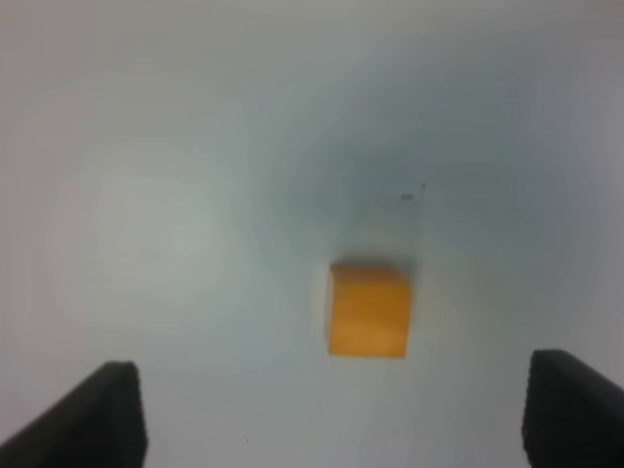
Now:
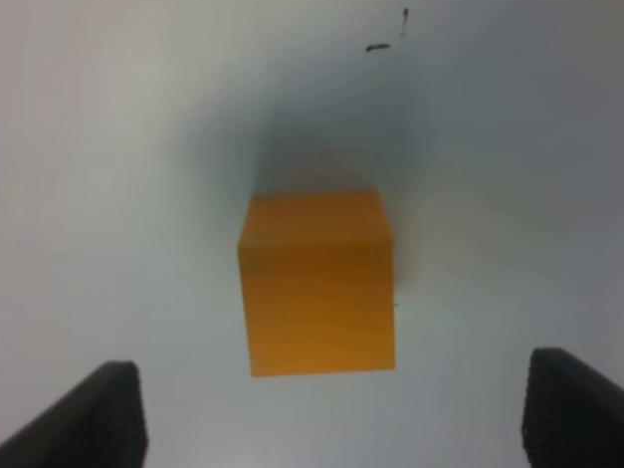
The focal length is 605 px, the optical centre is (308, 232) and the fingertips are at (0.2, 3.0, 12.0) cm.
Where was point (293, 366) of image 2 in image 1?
[351, 350]
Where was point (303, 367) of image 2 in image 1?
[356, 351]
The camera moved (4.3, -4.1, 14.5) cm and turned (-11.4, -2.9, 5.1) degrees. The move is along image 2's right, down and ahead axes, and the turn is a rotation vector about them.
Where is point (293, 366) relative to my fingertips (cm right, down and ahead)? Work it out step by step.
Same point in image 1: (351, 350)
Lens distortion: small
Without the rotation = (351, 350) rotated by (11.4, 2.9, -5.1) degrees = (386, 223)
Shift in y = 223 - 366 = -143 px
Pixels from centre = 223 - 232 = -9 px
Depth = (focal length * move down - pixels from centre * move ahead) / shift = (605 * (-4.1) - (-9) * 14.5) / (-143) = (-2480.5 - (-130.5)) / (-143) = -2350 / (-143) = 16.4 cm
Right of the camera = (x - centre x) * depth / focal length = (293 - 308) * 16.4 / 605 = -0.4 cm
Down from the camera = (y - centre y) * depth / focal length = (366 - 232) * 16.4 / 605 = 3.6 cm
Offset = (right, down, depth) - fingertips = (-0.4, 3.6, 16.4) - (0.2, 3.0, 12.0) = (-0.6, 0.6, 4.4) cm
If I closed now, would that point be between the fingertips? no
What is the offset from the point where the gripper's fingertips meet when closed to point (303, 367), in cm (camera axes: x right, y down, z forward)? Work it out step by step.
Same point in image 1: (356, 351)
Lens distortion: small
Without the rotation = (356, 351) rotated by (11.4, 2.9, -5.1) degrees = (391, 224)
Shift in y = 224 - 367 = -143 px
Pixels from centre = 224 - 232 = -8 px
Depth = (focal length * move down - pixels from centre * move ahead) / shift = (605 * (-4.1) - (-8) * 14.5) / (-143) = (-2480.5 - (-116)) / (-143) = -2364.5 / (-143) = 16.5 cm
Right of the camera = (x - centre x) * depth / focal length = (303 - 308) * 16.5 / 605 = -0.1 cm
Down from the camera = (y - centre y) * depth / focal length = (367 - 232) * 16.5 / 605 = 3.7 cm
Offset = (right, down, depth) - fingertips = (-0.1, 3.7, 16.5) - (0.2, 3.0, 12.0) = (-0.3, 0.7, 4.5) cm
If I closed now, would that point be between the fingertips? no
